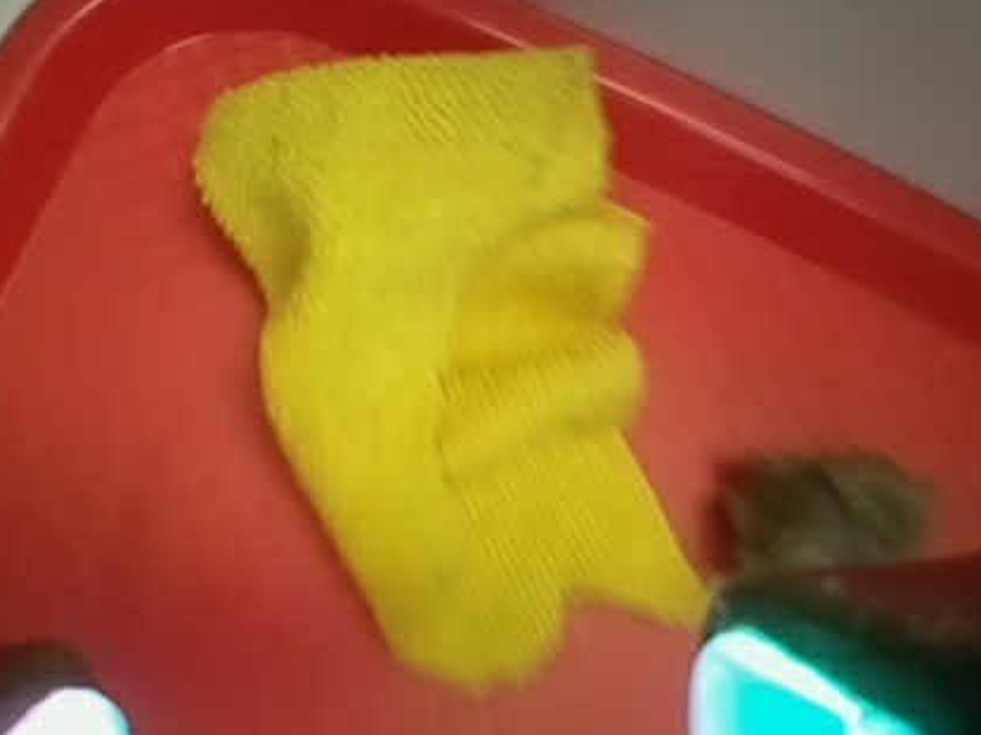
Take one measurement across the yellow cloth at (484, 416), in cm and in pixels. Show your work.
Real size ≈ 11.2 cm
Edge pixels: (375, 57), (555, 645)
Size in pixels = √((555 − 375)² + (645 − 57)²) = 615 px
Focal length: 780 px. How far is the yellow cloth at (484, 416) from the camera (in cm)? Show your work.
Depth = focal length × real size ÷ size in pixels = 780 × 11.2 ÷ 615 = 14.2 cm
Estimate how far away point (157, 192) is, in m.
0.16
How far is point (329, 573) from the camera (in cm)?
15.0
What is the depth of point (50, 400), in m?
0.15
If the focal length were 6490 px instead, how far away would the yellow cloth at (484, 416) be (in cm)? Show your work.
Depth = focal length × real size ÷ size in pixels = 6490 × 11.2 ÷ 615 = 118.2 cm
